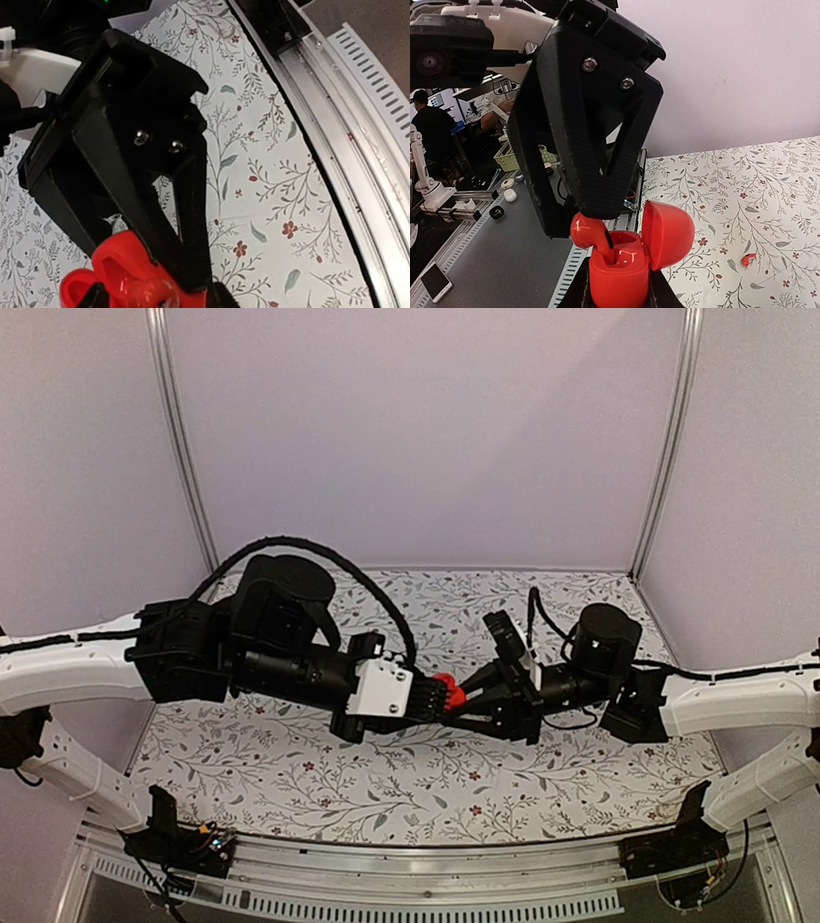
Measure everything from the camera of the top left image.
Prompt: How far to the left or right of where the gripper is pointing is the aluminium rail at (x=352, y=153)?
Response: right by 21.9 centimeters

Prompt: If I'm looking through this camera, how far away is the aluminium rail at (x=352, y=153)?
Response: ~32.5 centimeters

